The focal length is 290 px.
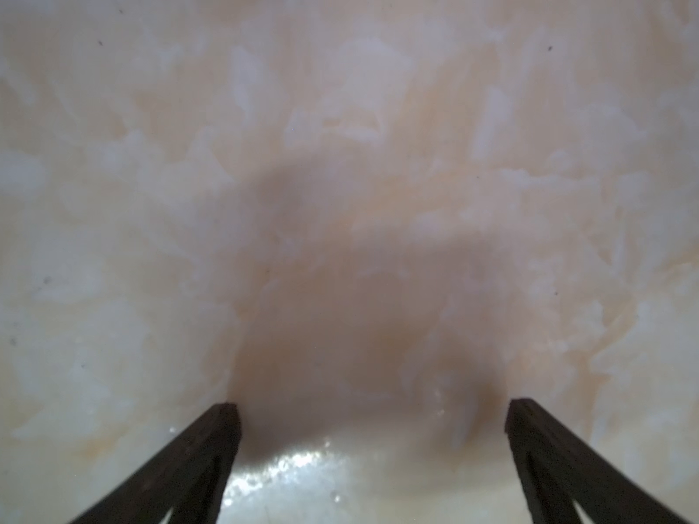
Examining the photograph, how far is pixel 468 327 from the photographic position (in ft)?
0.326

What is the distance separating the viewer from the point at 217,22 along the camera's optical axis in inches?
3.59

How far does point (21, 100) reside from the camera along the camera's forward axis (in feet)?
0.300

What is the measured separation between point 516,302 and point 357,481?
8.0cm

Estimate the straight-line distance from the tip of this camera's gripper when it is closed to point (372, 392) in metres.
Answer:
0.010

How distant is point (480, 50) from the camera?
9.4 centimetres

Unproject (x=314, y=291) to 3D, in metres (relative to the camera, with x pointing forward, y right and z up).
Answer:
(0.097, -0.011, -0.009)

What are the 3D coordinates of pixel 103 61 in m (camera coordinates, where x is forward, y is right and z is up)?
(0.091, -0.073, 0.055)

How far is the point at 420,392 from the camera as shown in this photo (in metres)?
0.100

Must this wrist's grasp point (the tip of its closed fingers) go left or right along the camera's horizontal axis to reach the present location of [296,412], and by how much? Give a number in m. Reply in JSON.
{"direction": "left", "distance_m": 0.024}

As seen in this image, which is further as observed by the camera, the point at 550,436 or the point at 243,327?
the point at 243,327

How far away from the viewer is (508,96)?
0.312 ft

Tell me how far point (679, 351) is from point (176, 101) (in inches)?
7.49

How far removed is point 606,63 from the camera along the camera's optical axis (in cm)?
9.4

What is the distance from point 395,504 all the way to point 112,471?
0.093 metres

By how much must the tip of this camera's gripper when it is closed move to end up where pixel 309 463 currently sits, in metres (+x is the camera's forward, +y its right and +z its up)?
(0.005, -0.020, -0.014)

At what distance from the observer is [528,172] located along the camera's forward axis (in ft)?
0.318

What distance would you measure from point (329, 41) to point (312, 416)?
0.113 metres

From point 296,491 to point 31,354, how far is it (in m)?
0.092

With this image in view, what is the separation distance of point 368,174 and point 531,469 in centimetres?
9.8

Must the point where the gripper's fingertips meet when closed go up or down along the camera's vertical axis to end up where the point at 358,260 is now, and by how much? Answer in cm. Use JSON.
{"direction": "up", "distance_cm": 5.0}

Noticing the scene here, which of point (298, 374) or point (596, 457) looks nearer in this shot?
point (596, 457)

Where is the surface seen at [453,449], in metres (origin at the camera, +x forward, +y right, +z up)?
(0.101, 0.037, -0.061)

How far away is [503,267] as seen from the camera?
0.099 metres
